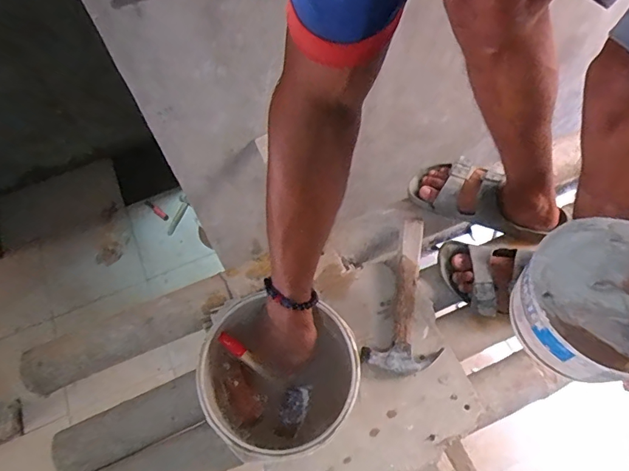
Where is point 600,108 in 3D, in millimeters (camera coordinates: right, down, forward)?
(238, -106, 376)

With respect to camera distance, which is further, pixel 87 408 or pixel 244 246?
pixel 87 408

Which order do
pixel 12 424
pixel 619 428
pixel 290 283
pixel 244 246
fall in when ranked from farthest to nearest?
pixel 12 424 → pixel 619 428 → pixel 244 246 → pixel 290 283

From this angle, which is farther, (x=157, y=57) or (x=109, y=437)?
(x=157, y=57)

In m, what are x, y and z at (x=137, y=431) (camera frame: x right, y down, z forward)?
(-0.271, 0.302, 0.690)

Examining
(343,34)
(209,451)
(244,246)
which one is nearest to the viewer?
(343,34)

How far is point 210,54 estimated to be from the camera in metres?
0.830

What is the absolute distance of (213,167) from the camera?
106.8cm

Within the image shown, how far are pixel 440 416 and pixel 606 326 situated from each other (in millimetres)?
380

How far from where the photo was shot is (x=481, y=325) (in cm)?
72.0

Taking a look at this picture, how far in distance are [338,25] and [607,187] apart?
1.024ft

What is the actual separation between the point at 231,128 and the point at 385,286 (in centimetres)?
52.4

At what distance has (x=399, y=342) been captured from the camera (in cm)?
68.1

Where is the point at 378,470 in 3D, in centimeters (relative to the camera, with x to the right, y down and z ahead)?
(9.0, 32.9, 63.1)

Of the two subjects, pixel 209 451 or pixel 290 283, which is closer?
pixel 290 283

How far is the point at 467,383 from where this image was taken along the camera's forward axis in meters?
0.682

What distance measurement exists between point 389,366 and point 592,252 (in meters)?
0.368

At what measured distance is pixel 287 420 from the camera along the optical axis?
536 mm

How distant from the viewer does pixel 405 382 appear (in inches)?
26.73

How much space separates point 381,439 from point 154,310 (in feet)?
1.350

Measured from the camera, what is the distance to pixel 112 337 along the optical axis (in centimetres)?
73.4

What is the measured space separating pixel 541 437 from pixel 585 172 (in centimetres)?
195.9

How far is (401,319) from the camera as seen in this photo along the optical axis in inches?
27.28
